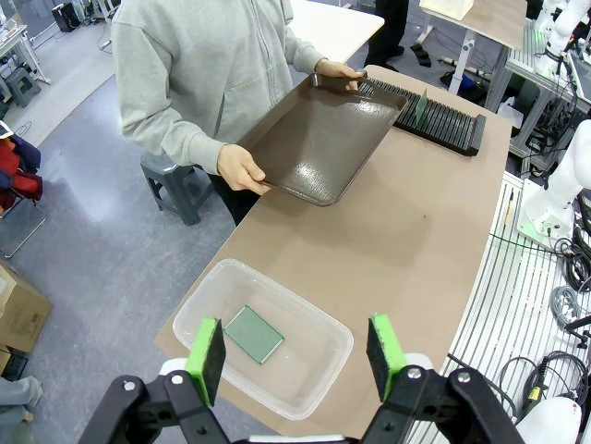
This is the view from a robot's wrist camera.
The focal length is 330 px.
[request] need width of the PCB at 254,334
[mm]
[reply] 83 mm
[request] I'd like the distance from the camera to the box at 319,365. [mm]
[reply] 666 mm
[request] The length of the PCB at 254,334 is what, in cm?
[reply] 11.9 cm
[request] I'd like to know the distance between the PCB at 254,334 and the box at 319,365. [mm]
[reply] 157 mm
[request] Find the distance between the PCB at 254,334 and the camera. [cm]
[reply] 70.4 cm
